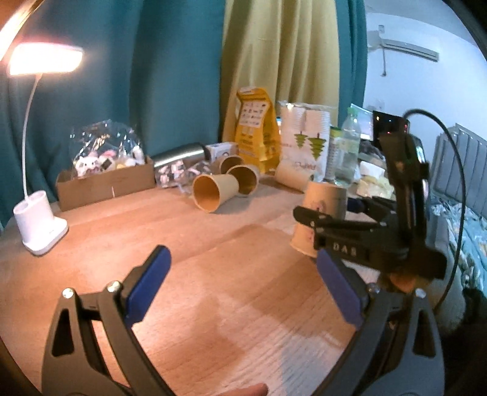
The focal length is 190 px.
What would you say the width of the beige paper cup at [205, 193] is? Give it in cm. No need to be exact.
9 centimeters
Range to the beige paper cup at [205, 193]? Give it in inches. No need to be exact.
14 inches
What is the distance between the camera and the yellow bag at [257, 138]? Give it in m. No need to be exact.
0.53 meters
